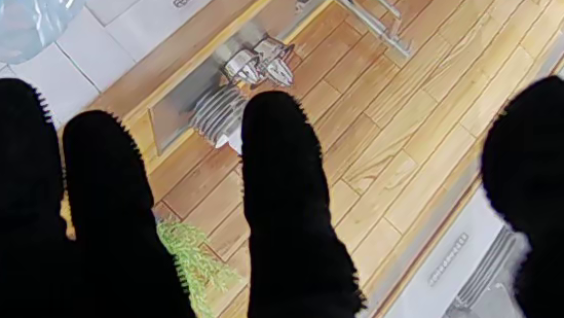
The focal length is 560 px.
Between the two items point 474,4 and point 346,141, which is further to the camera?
point 474,4

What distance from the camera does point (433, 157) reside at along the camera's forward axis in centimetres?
70.9

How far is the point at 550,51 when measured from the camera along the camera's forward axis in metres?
0.85

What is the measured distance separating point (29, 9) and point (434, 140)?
1.857ft

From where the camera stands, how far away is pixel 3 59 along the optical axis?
0.793 feet

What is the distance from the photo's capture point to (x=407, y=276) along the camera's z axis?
0.63 meters

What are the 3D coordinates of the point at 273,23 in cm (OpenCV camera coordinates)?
(-1.2, -16.0, 66.3)

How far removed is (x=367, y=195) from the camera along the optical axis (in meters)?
0.65

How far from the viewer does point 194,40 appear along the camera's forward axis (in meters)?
0.60

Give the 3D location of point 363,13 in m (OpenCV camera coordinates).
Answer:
(0.096, -0.181, 0.721)

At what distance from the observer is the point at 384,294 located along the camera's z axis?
0.62m

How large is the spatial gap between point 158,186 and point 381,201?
0.25 meters

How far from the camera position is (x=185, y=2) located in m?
0.60

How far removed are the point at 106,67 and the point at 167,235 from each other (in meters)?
0.18

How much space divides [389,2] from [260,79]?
220 mm

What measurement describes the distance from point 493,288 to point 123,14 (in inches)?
19.40

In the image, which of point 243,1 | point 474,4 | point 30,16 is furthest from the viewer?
point 474,4

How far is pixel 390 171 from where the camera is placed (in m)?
0.68

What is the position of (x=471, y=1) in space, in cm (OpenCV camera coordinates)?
(24.6, -21.3, 80.5)

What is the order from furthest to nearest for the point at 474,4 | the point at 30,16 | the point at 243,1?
the point at 474,4 → the point at 243,1 → the point at 30,16

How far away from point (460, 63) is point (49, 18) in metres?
0.62
